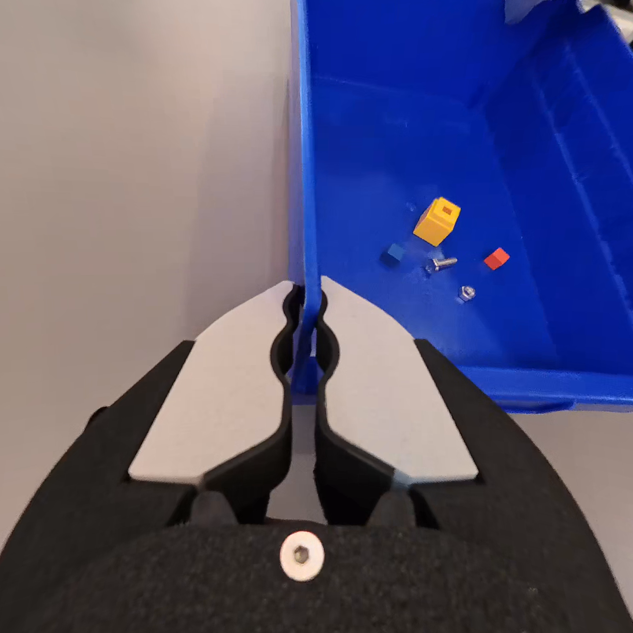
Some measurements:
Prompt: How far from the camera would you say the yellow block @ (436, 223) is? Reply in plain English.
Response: Relative to the camera, the yellow block @ (436, 223) sits at a depth of 23.9 cm.

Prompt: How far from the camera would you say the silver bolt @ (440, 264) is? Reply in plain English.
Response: Relative to the camera, the silver bolt @ (440, 264) sits at a depth of 24.0 cm.

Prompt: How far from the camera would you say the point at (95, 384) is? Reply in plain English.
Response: Relative to the camera, the point at (95, 384) sits at a depth of 18.0 cm.

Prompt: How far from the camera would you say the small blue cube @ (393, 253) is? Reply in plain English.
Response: Relative to the camera, the small blue cube @ (393, 253) sits at a depth of 23.0 cm.

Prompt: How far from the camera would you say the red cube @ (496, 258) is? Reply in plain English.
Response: Relative to the camera, the red cube @ (496, 258) sits at a depth of 25.2 cm.

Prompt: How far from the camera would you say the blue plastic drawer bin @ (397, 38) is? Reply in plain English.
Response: Relative to the camera, the blue plastic drawer bin @ (397, 38) sits at a depth of 27.9 cm.

